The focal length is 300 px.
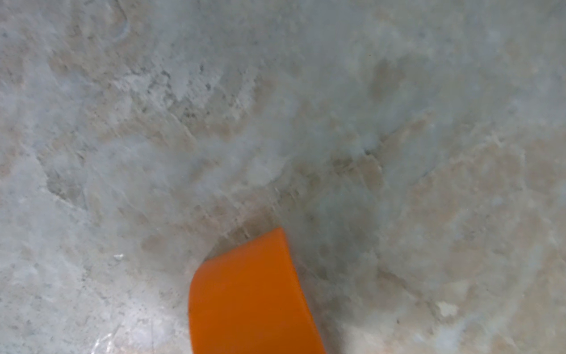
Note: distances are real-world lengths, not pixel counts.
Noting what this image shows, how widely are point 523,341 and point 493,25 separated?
0.108 metres

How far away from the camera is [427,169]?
10.6 centimetres

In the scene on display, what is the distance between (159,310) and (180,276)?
0.58 inches

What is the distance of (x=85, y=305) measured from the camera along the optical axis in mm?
106

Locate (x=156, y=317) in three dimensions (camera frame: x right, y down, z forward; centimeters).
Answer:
(-4.7, 4.8, 10.7)

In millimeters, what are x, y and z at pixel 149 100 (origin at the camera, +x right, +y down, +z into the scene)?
(-44, -23, 104)

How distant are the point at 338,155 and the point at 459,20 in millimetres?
56

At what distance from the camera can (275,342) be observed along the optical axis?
3.06 inches

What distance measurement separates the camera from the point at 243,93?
0.104 metres

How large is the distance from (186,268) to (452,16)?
0.120m

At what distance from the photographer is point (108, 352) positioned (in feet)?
0.350

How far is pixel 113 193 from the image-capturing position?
0.343ft

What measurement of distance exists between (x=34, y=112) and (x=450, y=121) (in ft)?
0.458

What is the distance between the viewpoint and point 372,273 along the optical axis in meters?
0.107

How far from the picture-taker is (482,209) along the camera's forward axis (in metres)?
0.106

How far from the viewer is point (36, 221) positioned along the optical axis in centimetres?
10.5

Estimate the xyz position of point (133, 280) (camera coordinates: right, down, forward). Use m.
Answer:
(-0.054, 0.035, 0.106)

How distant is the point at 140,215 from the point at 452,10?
0.123 metres
